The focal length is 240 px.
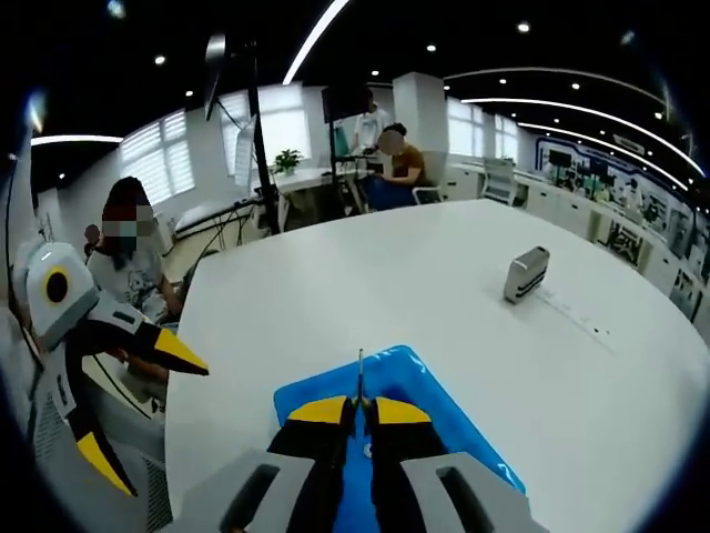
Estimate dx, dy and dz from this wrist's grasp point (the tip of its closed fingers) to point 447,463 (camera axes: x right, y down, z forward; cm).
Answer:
(2.1, -1.1, -7.8)

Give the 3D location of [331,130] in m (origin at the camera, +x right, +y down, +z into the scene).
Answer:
(-0.208, -1.174, 1.521)

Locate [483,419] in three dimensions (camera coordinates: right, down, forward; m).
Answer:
(0.119, 0.130, 0.173)

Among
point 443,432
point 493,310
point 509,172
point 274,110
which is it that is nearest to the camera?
point 443,432

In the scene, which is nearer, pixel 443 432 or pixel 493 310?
pixel 443 432

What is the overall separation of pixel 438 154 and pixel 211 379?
7.131 feet

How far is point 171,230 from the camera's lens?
3234 mm

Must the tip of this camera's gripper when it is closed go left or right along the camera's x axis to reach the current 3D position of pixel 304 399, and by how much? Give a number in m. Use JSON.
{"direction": "left", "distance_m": 0.048}

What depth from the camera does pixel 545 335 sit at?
0.24 m

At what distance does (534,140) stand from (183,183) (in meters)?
8.83

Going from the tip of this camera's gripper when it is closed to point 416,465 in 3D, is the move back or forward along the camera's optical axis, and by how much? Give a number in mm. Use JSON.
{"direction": "back", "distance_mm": 77}

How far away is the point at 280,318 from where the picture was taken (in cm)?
32.1

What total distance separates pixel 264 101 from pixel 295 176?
2.23m

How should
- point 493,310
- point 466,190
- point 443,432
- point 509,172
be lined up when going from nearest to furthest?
point 443,432 < point 493,310 < point 509,172 < point 466,190

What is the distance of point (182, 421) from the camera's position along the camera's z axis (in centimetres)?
17.1

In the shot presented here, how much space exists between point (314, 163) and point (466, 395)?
4.32 m

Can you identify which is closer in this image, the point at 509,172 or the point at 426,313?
the point at 426,313

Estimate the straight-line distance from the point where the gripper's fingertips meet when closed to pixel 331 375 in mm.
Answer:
58

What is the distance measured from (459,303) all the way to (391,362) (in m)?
0.18

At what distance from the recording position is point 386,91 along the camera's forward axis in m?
3.41

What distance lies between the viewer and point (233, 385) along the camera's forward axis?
22.2 centimetres

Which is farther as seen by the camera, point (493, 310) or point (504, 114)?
point (504, 114)

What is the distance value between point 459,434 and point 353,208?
2288mm

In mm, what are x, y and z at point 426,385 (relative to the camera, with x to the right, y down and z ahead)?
(55, 82, 169)

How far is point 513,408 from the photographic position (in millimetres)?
173

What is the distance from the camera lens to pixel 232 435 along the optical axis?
0.17 meters

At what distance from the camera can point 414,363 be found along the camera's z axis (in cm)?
18.1
